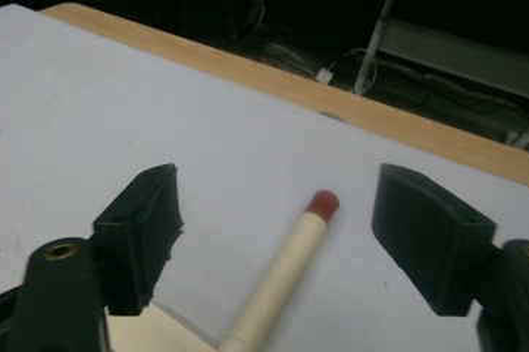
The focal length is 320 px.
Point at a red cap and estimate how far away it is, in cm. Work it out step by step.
Position in the image: (324, 206)
Edges: (314, 199), (334, 211)
Size in the image = √((334 − 314)² + (211 − 199)²) = 23 px
True size ≈ 1.8 cm
Distance = focal length × true size / size in the image = 320 × 1.8 / 23 = 25.0 cm
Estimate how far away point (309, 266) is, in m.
0.23
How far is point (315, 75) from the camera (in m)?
1.75
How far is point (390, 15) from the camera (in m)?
1.40
